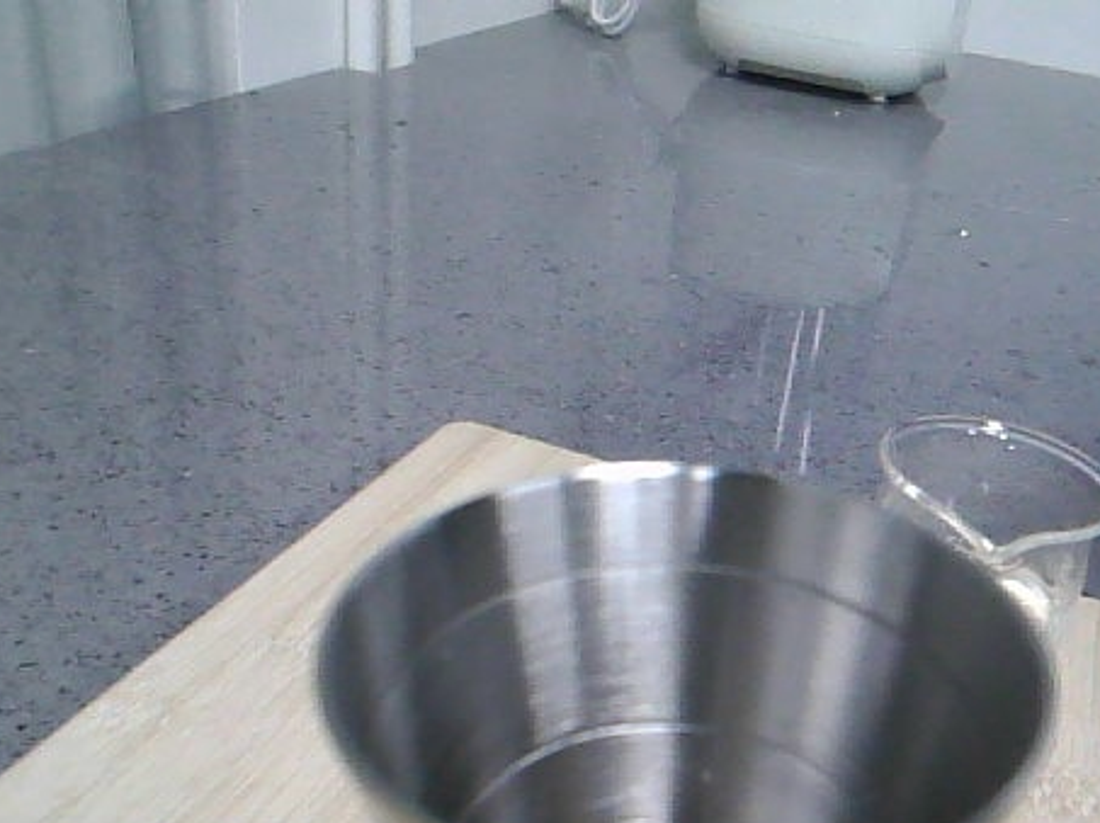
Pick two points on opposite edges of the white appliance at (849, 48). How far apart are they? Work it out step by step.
Physical size ≈ 18.9 cm
Endpoints: (712, 48), (957, 48)
Size in pixels = 957 − 712 = 245 px
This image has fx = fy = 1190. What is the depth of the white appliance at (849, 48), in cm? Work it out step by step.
Distance from the camera = focal length × physical size / size in pixels = 1190 × 18.9 / 245 = 91.8 cm
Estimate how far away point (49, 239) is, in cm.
49.0
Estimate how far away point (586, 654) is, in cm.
9.8
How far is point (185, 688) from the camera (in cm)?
25.0
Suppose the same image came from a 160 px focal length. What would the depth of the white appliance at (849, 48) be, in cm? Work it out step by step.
Distance from the camera = focal length × physical size / size in pixels = 160 × 18.9 / 245 = 12.3 cm
